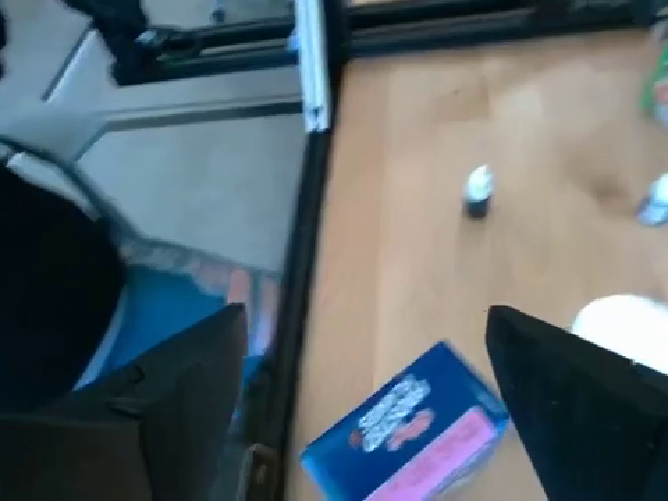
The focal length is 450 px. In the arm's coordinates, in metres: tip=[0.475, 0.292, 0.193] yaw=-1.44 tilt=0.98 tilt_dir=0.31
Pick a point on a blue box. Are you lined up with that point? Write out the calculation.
Blue box: at (408, 432)
Spot straight below the gripper: (406, 407)
Gap right in the picture ≈ 0.001 m
Gap up in the picture ≈ -0.009 m
Picture right, in the arm's axes = (cos(yaw), sin(yaw)) = (cos(-1.44), sin(-1.44)) = (0.130, -0.991)
Picture up, in the arm's axes = (-sin(yaw), cos(yaw)) = (0.991, 0.130)
Move = gap right × picture right + gap up × picture up = 0.001 × (0.130, -0.991) + (-0.009) × (0.991, 0.130) = (-0.009, -0.002) m
Target = tip + move = (0.475, 0.292) + (-0.009, -0.002) = (0.466, 0.290) m
Length of the move = √((-0.009)² + (-0.002)²) = 0.009 m
Lined up (within 0.02 m)? 0.009 < 0.02, so yes
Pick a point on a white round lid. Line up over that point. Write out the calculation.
White round lid: at (639, 334)
Spot straight below the gripper: (406, 407)
Gap right in the picture ≈ 0.096 m
Gap up in the picture ≈ 0.029 m
Picture right, in the arm's axes = (cos(yaw), sin(yaw)) = (cos(-1.44), sin(-1.44)) = (0.130, -0.991)
Picture up, in the arm's axes = (-sin(yaw), cos(yaw)) = (0.991, 0.130)
Move = gap right × picture right + gap up × picture up = 0.096 × (0.130, -0.991) + 0.029 × (0.991, 0.130) = (0.041, -0.091) m
Target = tip + move = (0.475, 0.292) + (0.041, -0.091) = (0.516, 0.201) m
Length of the move = √(0.041² + (-0.091)²) = 0.100 m
Lined up before moving (within 0.02 m)? 0.100 ≥ 0.02, so no
